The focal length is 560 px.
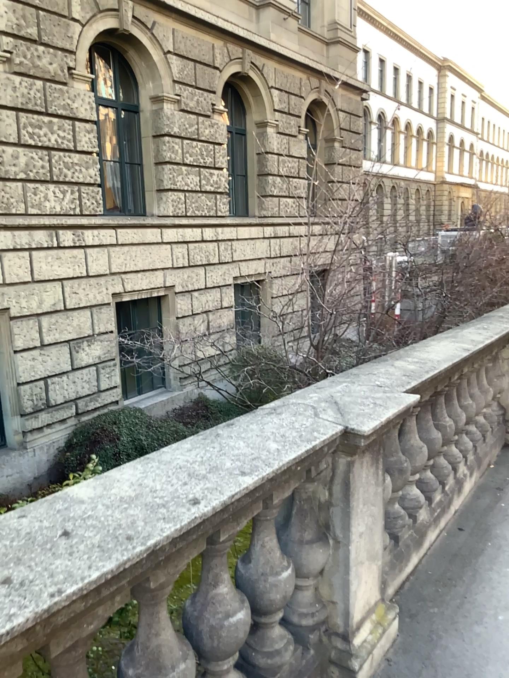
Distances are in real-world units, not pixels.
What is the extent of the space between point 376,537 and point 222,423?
0.84 meters

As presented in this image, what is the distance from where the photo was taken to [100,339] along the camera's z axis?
4238mm

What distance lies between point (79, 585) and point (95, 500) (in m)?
0.28

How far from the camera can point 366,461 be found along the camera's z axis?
2.07 m

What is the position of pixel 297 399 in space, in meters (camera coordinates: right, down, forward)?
(0.16, 0.25, 2.06)

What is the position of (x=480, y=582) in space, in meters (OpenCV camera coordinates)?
(1.10, 1.22, 2.73)

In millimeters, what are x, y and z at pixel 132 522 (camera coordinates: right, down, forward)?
(-247, 389, 1146)

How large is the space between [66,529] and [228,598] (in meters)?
0.71

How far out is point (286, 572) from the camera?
1.93m

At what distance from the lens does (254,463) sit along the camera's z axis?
4.85 feet

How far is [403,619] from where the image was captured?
7.98 feet

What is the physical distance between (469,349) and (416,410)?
0.44 m

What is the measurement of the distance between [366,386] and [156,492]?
1194 mm

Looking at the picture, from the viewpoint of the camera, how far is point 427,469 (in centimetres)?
310

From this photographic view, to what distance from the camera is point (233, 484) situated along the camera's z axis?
134cm

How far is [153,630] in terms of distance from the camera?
54.6 inches

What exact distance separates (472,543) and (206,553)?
2.13m

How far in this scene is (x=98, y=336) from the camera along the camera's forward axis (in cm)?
423
